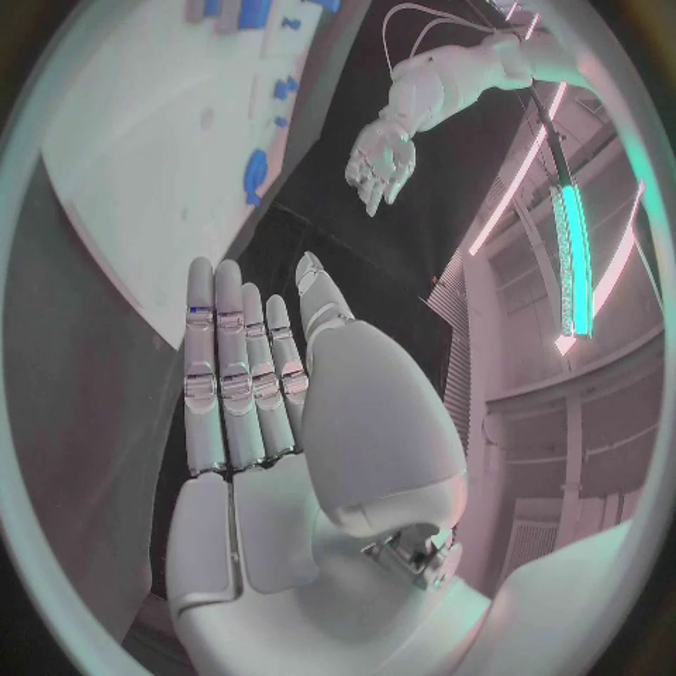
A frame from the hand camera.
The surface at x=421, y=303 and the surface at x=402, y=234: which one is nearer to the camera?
the surface at x=402, y=234
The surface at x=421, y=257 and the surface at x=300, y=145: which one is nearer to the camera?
the surface at x=300, y=145
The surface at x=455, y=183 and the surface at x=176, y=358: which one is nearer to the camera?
the surface at x=176, y=358
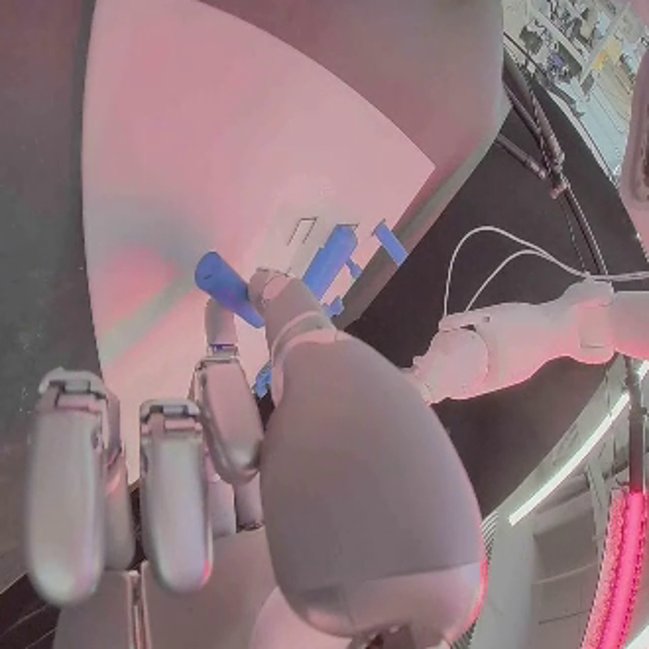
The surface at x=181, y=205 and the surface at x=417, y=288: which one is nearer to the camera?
the surface at x=181, y=205
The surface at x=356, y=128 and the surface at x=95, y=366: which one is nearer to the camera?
the surface at x=95, y=366
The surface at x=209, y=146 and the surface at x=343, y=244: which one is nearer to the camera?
the surface at x=209, y=146
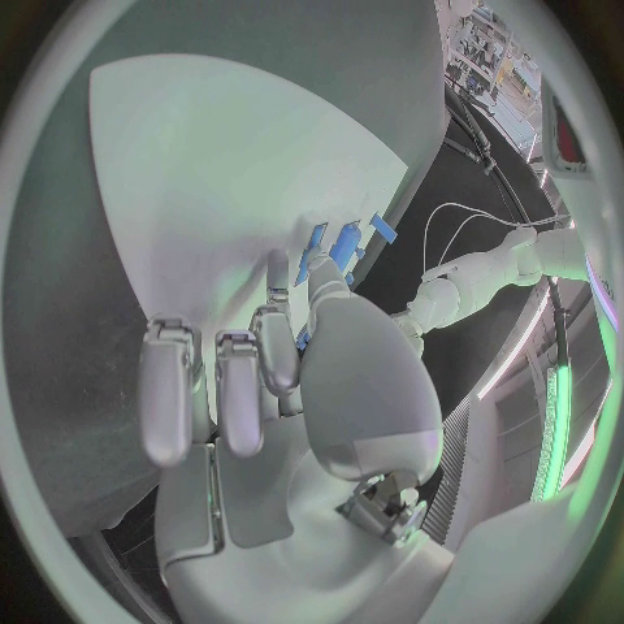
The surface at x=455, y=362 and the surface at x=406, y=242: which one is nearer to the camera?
the surface at x=406, y=242
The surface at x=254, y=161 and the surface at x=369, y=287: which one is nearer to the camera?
the surface at x=254, y=161
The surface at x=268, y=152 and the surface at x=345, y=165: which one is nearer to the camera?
the surface at x=268, y=152
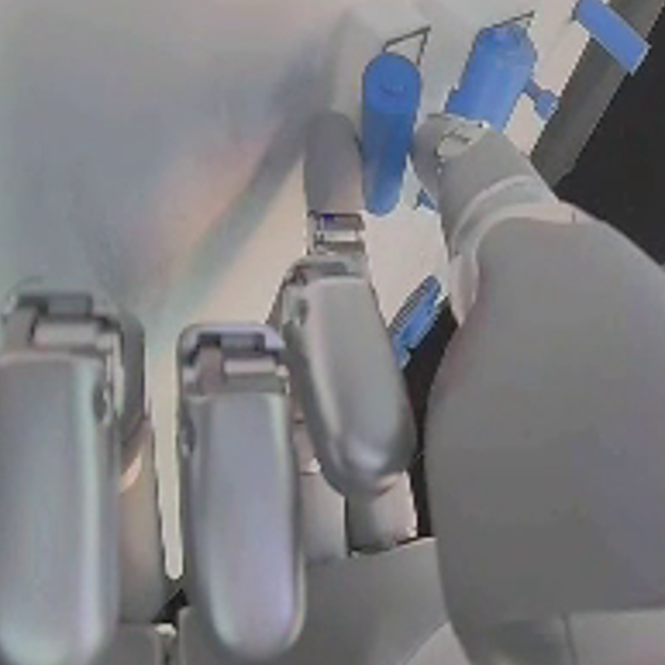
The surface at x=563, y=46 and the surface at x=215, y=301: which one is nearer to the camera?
the surface at x=215, y=301
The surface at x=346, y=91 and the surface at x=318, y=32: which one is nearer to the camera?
the surface at x=318, y=32
